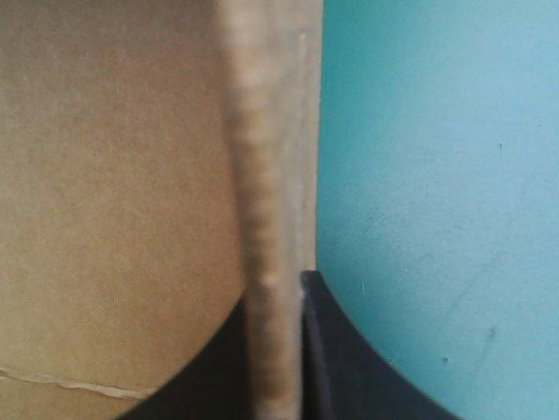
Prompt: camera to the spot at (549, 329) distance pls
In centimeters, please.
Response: Approximately 34 centimeters.

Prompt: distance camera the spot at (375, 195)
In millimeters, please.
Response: Approximately 395 millimeters.

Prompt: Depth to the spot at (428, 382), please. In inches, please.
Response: Approximately 14 inches.

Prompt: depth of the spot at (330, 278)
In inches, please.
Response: Approximately 15 inches.

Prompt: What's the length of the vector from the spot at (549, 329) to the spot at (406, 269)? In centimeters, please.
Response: Approximately 10 centimeters.

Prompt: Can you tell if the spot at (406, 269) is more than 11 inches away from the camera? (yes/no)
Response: Yes.

